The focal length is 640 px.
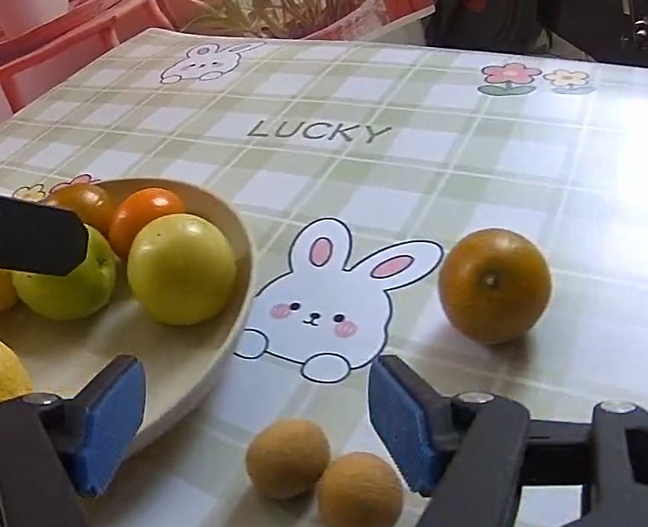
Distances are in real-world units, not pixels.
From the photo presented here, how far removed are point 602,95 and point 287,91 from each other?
217 millimetres

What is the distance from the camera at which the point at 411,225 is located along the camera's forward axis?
0.309 metres

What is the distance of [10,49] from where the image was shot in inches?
32.78

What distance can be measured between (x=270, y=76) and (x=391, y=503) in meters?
0.367

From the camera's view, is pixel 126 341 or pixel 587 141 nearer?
pixel 126 341

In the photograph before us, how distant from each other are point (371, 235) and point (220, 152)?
0.137 m

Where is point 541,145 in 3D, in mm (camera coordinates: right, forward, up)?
(121, 340, 63)

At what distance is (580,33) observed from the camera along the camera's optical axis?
1061mm

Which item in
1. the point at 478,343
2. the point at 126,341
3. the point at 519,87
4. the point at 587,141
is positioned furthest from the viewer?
the point at 519,87

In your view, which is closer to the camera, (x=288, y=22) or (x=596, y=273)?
(x=596, y=273)

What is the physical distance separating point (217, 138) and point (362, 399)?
23.5cm

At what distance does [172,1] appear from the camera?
983 mm

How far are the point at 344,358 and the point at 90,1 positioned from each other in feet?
2.772

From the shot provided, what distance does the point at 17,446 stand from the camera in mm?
76

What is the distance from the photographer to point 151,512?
0.213 m

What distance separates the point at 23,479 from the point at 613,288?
0.242m

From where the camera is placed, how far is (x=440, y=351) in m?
0.248

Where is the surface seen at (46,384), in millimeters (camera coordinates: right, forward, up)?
(-120, 263, -55)

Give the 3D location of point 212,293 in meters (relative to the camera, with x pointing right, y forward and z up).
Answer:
(-0.045, 0.262, -0.012)

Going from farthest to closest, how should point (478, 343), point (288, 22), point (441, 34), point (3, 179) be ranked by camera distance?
point (441, 34) > point (288, 22) > point (3, 179) > point (478, 343)

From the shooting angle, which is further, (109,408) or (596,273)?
(596,273)

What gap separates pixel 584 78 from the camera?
391 millimetres

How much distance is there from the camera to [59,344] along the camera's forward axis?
0.281 meters
